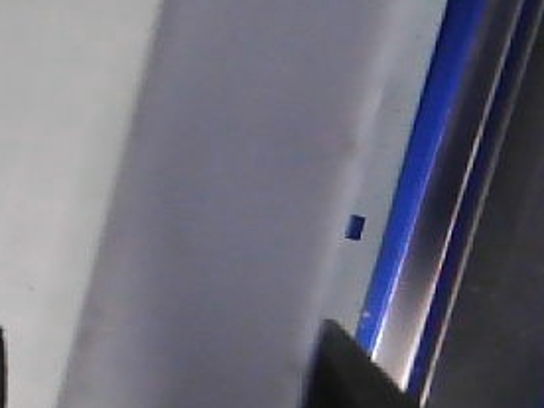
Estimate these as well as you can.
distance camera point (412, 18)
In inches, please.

10.8 in

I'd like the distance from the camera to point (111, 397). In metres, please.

0.082 m

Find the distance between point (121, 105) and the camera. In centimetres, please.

29.6 cm

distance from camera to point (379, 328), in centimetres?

31.5 cm

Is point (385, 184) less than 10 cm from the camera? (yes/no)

no

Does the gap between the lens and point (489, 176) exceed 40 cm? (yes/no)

no

